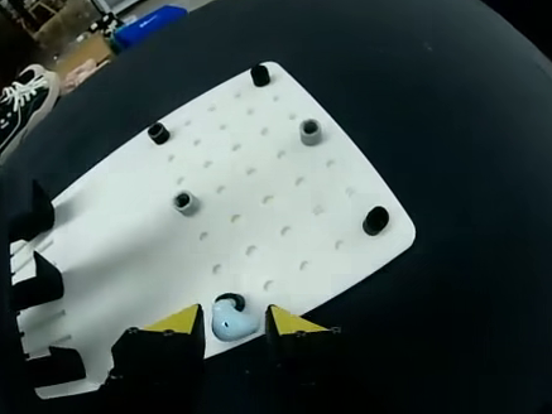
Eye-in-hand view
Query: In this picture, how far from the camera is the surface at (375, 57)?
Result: Its depth is about 180 mm.
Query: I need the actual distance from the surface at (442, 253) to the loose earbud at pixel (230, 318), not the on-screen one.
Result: Looks like 116 mm.
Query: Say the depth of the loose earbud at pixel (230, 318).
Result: Its depth is about 103 mm.
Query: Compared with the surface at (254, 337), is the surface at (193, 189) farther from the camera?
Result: yes
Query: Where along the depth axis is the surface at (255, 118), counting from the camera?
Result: That's 163 mm.
